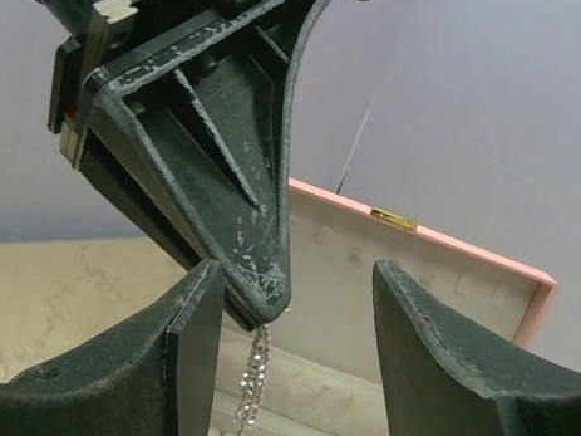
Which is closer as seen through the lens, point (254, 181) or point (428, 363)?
point (428, 363)

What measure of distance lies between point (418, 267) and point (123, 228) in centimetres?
47.6

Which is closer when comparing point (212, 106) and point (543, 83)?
point (212, 106)

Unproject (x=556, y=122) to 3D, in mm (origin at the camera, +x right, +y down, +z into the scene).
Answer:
(322, -115, 648)

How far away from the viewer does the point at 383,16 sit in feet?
2.635

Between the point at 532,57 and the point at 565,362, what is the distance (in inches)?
14.77

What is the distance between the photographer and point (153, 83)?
154 mm

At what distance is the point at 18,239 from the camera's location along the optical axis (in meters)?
0.650

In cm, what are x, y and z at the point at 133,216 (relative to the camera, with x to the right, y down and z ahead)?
(-5.2, 0.0, 18.3)

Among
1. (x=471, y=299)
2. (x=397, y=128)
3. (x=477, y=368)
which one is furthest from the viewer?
(x=397, y=128)

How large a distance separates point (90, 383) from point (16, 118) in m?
0.598

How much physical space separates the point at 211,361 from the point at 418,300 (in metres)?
0.050

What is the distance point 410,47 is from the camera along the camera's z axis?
2.686 feet

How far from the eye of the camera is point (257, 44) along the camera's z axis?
181 mm

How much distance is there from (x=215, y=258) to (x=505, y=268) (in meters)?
0.245

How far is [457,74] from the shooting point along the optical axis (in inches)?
29.75

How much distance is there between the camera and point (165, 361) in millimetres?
86

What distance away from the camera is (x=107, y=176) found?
18.0 cm

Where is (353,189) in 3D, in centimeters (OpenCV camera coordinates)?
(10.6, -4.9, 92.2)

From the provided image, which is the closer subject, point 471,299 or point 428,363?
point 428,363

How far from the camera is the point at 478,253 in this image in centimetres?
35.0

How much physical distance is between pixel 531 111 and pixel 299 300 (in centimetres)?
45.6

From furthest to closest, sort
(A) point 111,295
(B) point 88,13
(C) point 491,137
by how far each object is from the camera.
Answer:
(C) point 491,137 > (A) point 111,295 > (B) point 88,13
